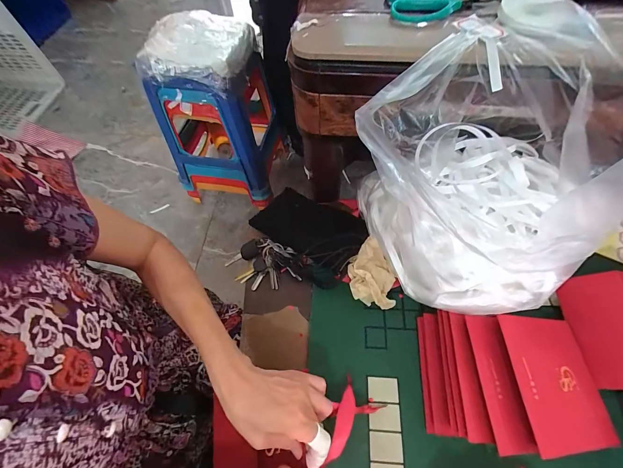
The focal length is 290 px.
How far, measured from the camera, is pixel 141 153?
135.1cm

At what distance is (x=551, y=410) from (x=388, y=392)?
17.5 cm

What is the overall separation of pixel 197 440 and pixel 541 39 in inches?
27.57

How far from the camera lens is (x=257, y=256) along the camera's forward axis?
500 millimetres

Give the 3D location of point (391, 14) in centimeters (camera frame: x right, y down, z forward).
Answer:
(9.7, -26.6, 35.1)

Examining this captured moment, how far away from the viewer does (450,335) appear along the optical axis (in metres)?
0.376

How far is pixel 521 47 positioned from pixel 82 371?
0.530 metres

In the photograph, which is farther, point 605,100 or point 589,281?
point 589,281

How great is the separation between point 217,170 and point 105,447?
0.849 meters

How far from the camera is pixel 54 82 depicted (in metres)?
1.686

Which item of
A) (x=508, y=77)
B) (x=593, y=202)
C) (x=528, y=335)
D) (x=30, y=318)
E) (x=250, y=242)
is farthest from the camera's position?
(x=250, y=242)

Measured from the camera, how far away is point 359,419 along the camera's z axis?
37.2 centimetres

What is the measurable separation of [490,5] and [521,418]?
468 millimetres

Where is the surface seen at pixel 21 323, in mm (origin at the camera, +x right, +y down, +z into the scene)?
(-212, 65, 212)

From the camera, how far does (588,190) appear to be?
24.3cm

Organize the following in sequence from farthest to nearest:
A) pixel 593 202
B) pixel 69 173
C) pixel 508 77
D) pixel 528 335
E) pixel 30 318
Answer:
pixel 528 335 → pixel 508 77 → pixel 69 173 → pixel 593 202 → pixel 30 318

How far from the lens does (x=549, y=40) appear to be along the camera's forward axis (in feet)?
0.985

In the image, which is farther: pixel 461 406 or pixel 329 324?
pixel 329 324

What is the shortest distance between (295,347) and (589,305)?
1.300 ft

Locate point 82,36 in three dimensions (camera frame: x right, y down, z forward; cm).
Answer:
(-159.7, -137.8, 202.0)

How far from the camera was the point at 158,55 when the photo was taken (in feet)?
2.471

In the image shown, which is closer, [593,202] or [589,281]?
[593,202]

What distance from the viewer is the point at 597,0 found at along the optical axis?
34.0 cm
